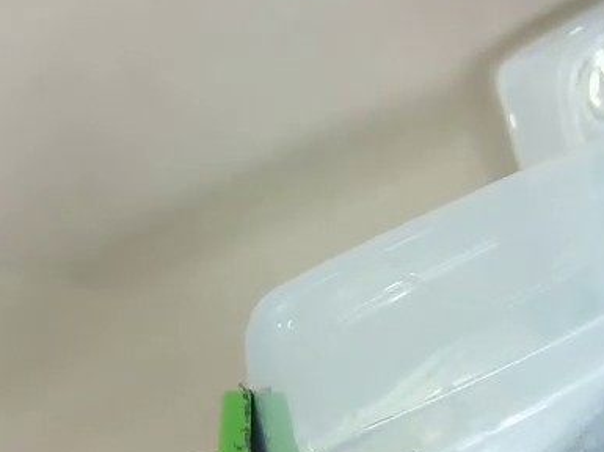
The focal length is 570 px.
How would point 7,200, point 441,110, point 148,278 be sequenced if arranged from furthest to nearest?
1. point 441,110
2. point 148,278
3. point 7,200

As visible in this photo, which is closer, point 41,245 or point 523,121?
point 41,245

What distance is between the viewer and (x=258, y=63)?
354mm

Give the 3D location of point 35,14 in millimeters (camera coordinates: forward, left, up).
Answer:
(298, 153, 130)

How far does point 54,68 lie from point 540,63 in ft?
1.19

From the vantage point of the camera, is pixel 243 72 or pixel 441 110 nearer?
pixel 243 72

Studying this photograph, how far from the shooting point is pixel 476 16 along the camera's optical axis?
15.72 inches

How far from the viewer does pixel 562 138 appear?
0.46 meters

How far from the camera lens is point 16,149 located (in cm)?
31.3

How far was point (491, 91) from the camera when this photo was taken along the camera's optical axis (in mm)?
419

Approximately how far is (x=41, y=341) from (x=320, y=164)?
223 millimetres

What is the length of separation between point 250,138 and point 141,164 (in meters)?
0.07

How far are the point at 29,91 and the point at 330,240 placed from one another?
22.4 cm

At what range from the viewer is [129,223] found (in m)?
0.35

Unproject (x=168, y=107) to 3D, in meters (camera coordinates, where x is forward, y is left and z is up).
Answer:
(0.341, 0.080, 0.074)

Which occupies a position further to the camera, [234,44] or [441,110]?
[441,110]

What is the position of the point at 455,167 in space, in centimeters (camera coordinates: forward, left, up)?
(42.4, -11.7, 4.6)

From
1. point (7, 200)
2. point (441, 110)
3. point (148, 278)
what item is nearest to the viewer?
point (7, 200)

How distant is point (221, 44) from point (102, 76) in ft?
0.25

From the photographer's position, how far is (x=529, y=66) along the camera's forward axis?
1.400 feet

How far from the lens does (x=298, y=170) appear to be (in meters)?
0.38

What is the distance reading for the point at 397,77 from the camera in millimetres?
389

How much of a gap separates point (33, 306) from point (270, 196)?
17.3 centimetres
